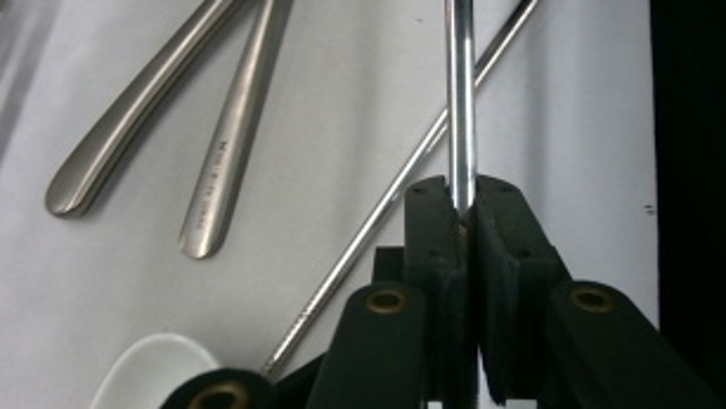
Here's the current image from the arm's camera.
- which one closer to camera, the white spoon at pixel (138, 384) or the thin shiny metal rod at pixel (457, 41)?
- the thin shiny metal rod
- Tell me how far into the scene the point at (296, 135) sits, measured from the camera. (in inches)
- Roughly 6.8 inches from the viewpoint.
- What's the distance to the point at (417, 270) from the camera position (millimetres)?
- Maybe 79 millimetres.
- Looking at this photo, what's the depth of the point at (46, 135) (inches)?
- 7.6 inches.
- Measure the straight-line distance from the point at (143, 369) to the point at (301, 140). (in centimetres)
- ~8.4 centimetres
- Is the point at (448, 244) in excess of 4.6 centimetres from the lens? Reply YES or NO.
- YES.
